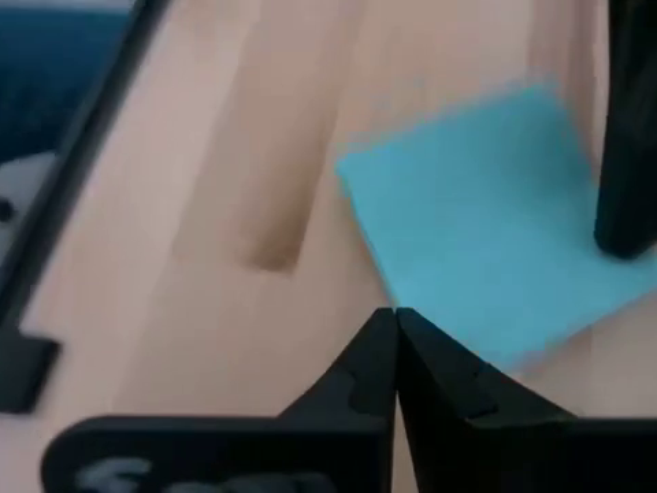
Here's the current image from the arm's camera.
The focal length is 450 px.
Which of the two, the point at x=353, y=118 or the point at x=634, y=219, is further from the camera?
point at x=353, y=118
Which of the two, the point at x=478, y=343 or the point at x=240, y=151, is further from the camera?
point at x=240, y=151
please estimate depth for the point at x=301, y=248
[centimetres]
14.9
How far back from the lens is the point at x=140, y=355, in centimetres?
14.4
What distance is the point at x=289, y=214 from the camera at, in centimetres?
15.5
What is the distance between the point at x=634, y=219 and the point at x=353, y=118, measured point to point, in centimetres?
9.9
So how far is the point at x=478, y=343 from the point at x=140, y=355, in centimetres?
10.5
